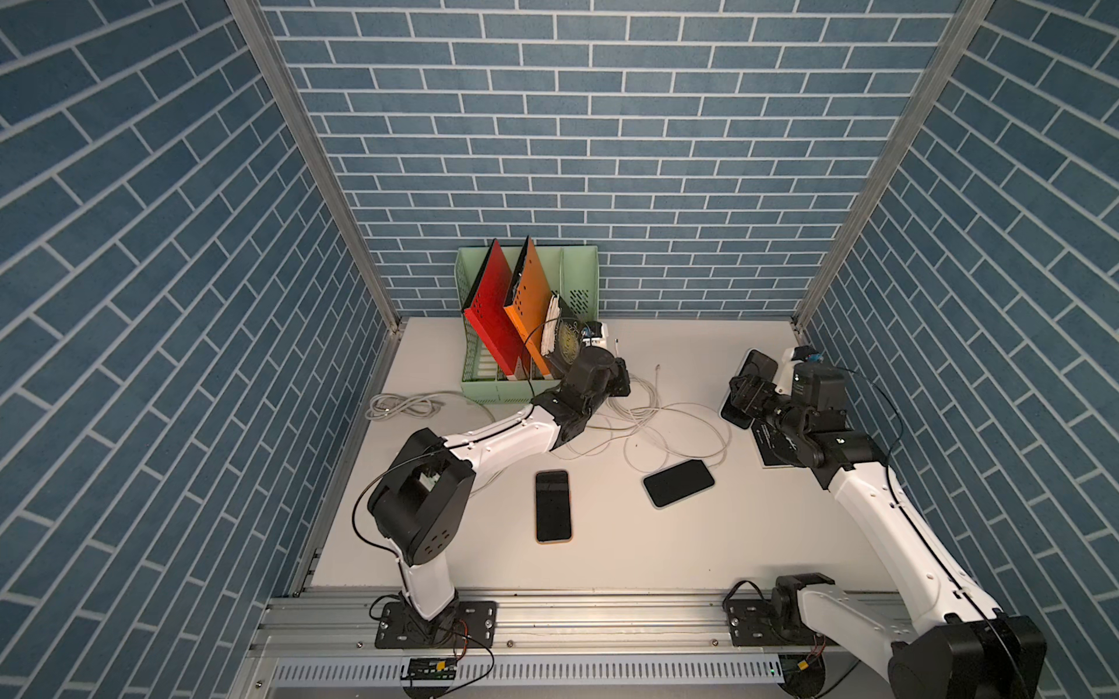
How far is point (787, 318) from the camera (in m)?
1.281
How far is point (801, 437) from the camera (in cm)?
58.9
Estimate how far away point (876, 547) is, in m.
0.489
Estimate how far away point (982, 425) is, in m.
0.709
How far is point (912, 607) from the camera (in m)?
0.436
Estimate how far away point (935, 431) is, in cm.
81.0
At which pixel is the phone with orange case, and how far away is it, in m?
(552, 487), 0.891 m
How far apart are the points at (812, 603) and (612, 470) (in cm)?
42.5
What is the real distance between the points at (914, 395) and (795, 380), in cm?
42.2
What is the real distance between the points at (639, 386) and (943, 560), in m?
0.693
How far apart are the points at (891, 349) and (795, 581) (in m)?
0.552
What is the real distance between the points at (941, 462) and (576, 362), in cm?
71.4
